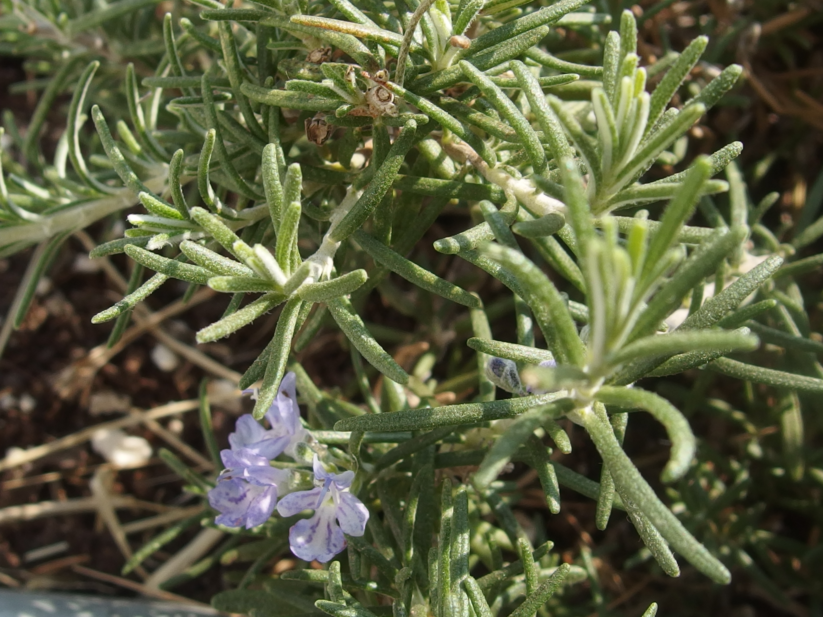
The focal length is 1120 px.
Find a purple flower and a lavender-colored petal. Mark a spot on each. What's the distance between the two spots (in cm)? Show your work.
Purple flower: at (325, 516), depth: about 12.9 cm
Lavender-colored petal: at (317, 536), depth: about 12.8 cm
Difference across the image: about 0.2 cm
Depth difference = 12.9 - 12.8 = 0.1 cm
Total distance = sqrt(difference across the image^2 + depth difference^2) = sqrt(0.2^2 + 0.1^2) = 0.2 cm
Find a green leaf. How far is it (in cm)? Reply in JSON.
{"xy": [449, 414], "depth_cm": 12.0}
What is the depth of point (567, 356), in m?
0.110
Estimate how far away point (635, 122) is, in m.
0.114
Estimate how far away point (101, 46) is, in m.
0.173
